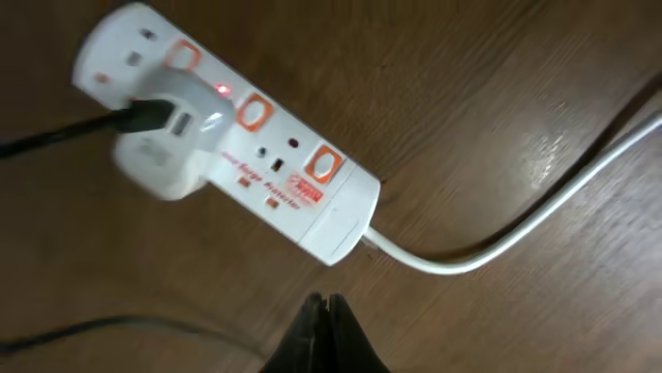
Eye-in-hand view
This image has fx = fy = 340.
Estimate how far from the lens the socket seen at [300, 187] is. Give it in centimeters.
21.4
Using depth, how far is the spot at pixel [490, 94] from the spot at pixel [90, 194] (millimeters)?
296
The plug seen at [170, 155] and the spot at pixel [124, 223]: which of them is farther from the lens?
spot at pixel [124, 223]
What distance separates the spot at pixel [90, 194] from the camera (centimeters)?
25.0
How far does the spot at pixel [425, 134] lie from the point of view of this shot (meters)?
0.230
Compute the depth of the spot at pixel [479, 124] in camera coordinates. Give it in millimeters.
227
